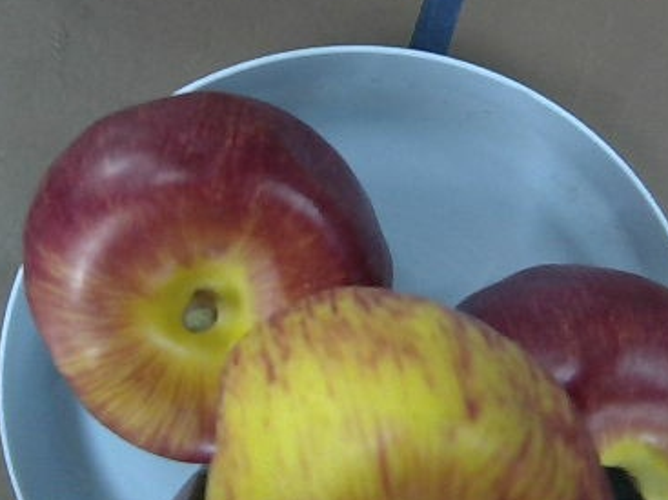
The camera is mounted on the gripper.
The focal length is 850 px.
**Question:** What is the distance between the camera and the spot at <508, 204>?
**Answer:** 223 millimeters

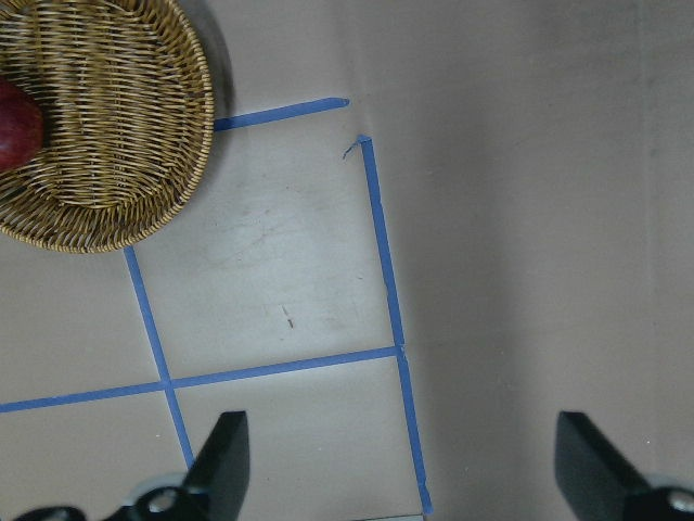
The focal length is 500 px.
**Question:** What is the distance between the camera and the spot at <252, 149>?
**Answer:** 443 millimeters

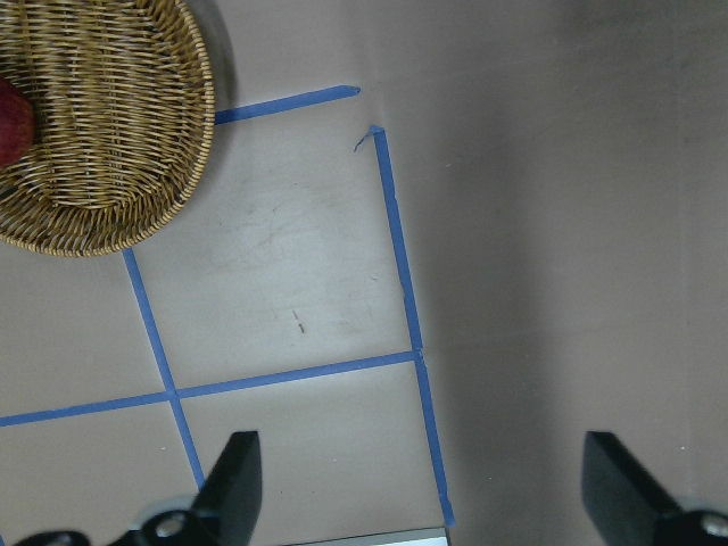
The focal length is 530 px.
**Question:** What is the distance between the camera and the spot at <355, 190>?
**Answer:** 441 millimeters

